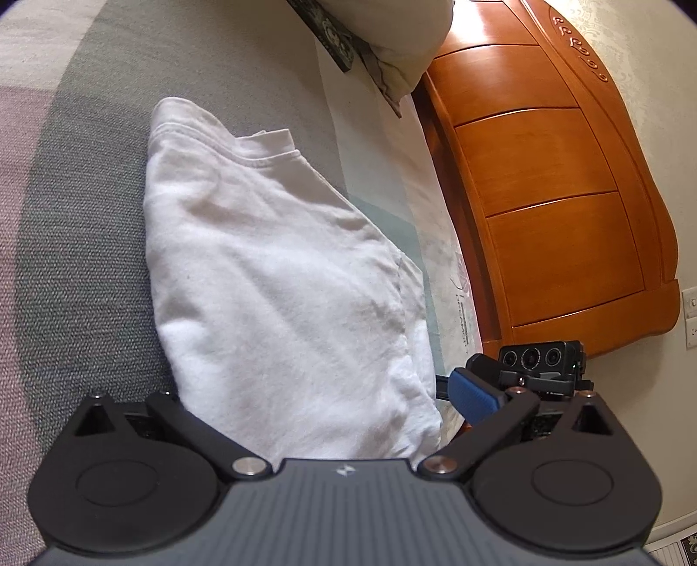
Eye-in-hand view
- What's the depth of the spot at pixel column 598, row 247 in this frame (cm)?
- 57.2 centimetres
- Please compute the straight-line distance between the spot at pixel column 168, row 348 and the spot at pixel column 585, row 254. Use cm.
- 77.9 centimetres
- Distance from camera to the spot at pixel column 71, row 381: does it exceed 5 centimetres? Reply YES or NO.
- YES
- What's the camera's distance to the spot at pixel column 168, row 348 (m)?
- 0.100 metres
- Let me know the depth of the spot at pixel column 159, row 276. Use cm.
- 10.2 centimetres
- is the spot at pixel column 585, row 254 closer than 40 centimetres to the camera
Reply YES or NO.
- NO
